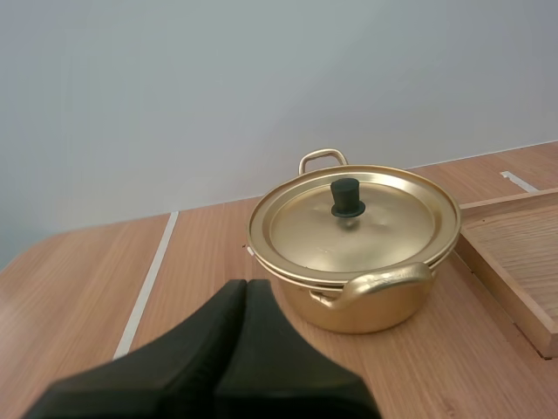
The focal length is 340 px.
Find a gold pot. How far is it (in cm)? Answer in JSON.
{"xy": [355, 239], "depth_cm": 24.9}
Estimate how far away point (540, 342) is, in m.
0.225
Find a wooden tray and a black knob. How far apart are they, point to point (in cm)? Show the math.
Wooden tray: pixel (508, 240), depth ≈ 31.4 cm
Black knob: pixel (347, 207), depth ≈ 27.0 cm
Offset in the image plane ≈ 16.3 cm
Depth offset = 31.4 - 27.0 = 4.4 cm
Total distance = sqrt(offset in the image plane^2 + depth offset^2) = sqrt(16.3^2 + 4.4^2) = 16.9 cm
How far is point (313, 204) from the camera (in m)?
0.301
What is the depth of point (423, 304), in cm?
27.2
